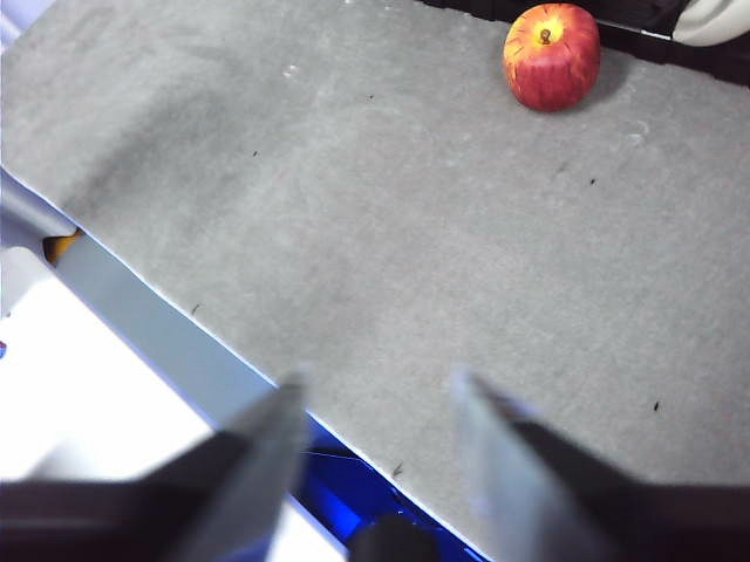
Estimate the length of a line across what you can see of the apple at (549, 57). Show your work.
Real size ≈ 6.6 cm
Opposite edges: (503, 57), (599, 57)
Size in pixels = 599 - 503 = 96 px
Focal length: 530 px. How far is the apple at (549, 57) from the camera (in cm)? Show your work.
Distance from the camera = focal length * real size / size in pixels = 530 * 6.6 / 96 = 36.4 cm
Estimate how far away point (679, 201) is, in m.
0.360
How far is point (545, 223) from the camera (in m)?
0.382
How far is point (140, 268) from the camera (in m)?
0.474
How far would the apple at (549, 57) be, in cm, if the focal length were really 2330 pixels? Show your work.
Distance from the camera = focal length * real size / size in pixels = 2330 * 6.6 / 96 = 160.2 cm
